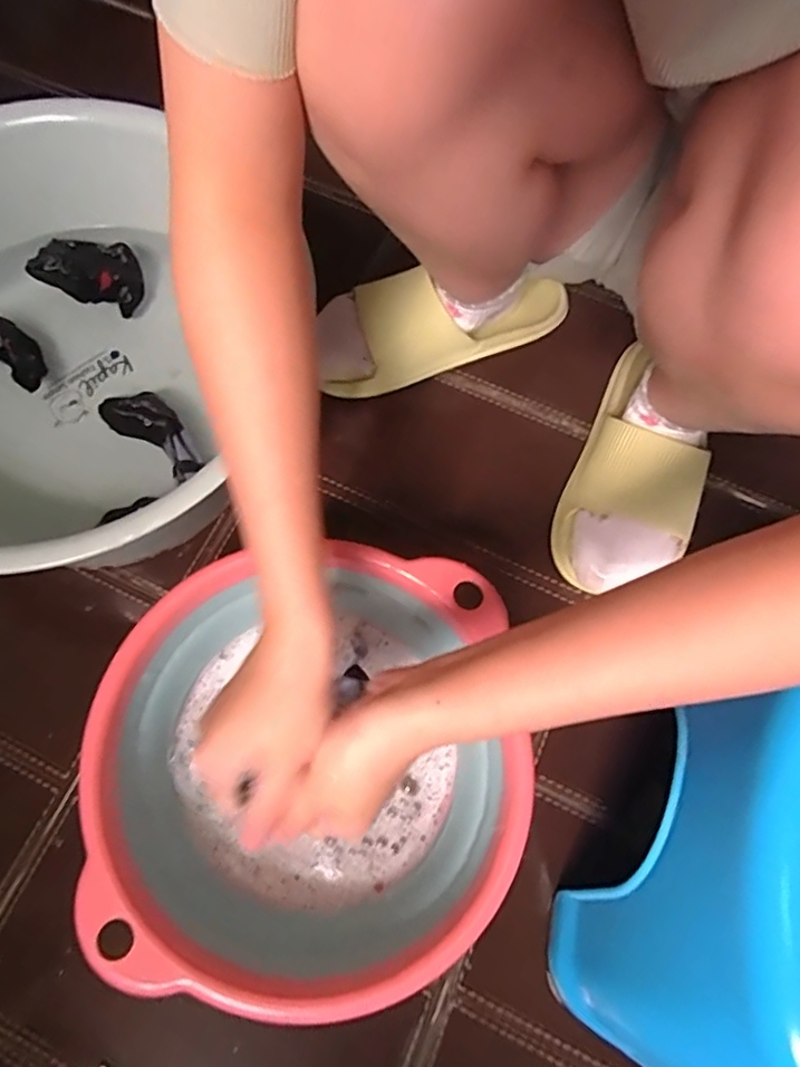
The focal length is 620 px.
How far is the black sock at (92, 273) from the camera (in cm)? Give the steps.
Endpoints: (27, 261), (142, 301)
True span: about 11.2 cm
Span in pixels = sqrt((142 - 27)^2 + (301 - 261)^2) = 122 px
Distance from the camera = focal length * true span / span in pixels = 620 * 11.2 / 122 = 56.9 cm
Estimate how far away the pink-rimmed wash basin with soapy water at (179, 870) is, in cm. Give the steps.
Endpoints: (334, 539), (334, 1023)
True span: about 32.9 cm
Span in pixels = 1023 - 539 = 484 px
Distance from the camera = focal length * true span / span in pixels = 620 * 32.9 / 484 = 42.1 cm
